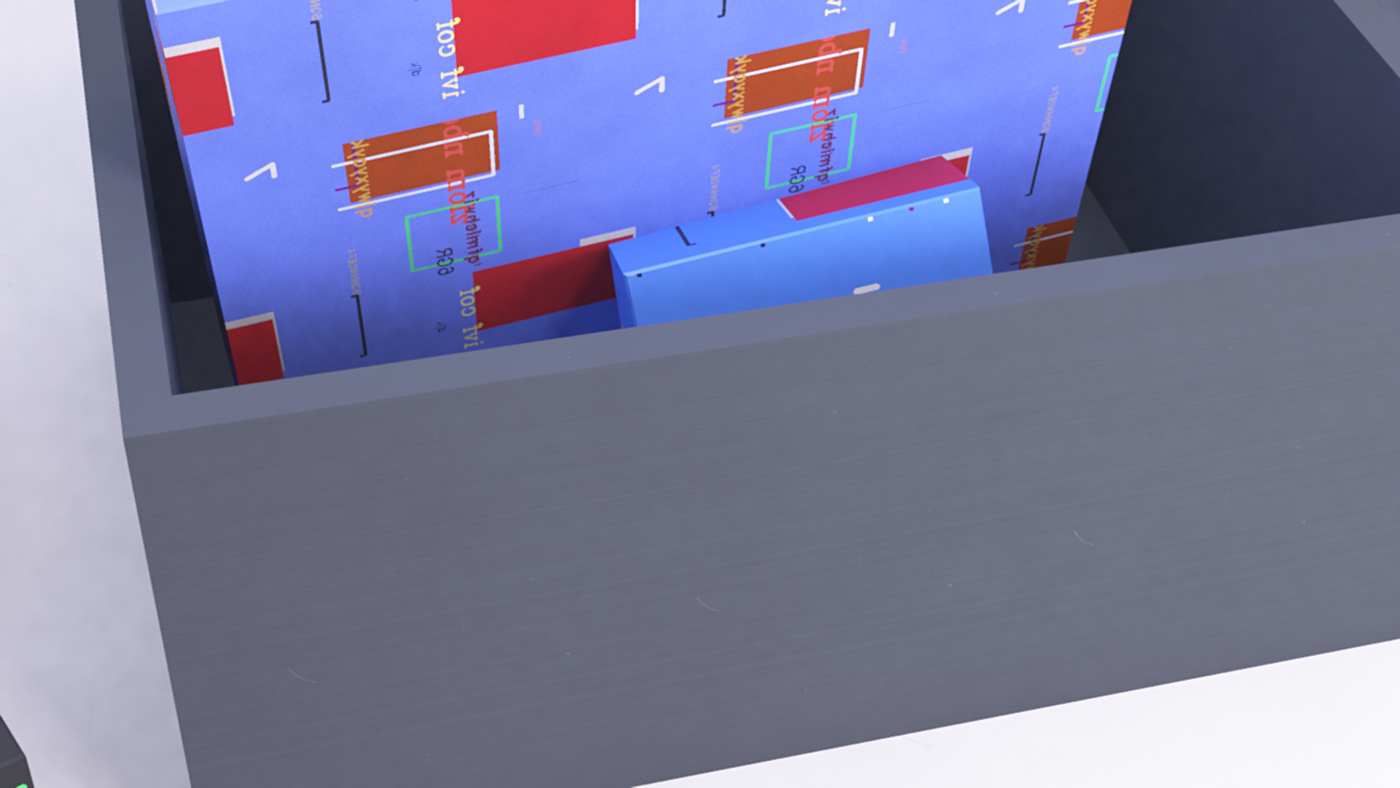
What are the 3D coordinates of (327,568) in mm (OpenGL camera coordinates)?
(-94, -44, -564)

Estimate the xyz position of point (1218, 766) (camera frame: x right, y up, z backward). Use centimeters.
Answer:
(15.7, -11.3, -67.3)

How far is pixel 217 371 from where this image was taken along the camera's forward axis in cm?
78.2

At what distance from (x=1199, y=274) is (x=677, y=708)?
0.633ft

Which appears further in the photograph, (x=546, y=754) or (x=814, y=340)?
(x=546, y=754)

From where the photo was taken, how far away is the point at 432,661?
23.56 inches

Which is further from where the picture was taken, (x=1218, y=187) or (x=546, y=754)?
(x=1218, y=187)

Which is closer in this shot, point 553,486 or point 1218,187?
point 553,486

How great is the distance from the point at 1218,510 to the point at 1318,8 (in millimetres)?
162

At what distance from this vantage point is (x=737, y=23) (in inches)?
23.41

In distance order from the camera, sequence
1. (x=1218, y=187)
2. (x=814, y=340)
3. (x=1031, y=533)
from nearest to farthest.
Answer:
1. (x=814, y=340)
2. (x=1031, y=533)
3. (x=1218, y=187)

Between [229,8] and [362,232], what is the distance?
0.307 feet

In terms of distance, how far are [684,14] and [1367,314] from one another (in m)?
0.201

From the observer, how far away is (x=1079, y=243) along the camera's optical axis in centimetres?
85.2

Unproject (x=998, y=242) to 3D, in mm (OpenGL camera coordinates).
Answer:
(96, 49, -714)

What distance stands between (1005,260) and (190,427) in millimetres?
302

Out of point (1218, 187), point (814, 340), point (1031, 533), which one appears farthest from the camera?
point (1218, 187)

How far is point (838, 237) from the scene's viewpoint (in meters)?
0.628

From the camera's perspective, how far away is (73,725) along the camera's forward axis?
26.34 inches

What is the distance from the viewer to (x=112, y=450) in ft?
2.479

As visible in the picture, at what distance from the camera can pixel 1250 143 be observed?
741mm

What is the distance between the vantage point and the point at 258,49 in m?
0.546

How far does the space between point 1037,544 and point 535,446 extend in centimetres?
16.0
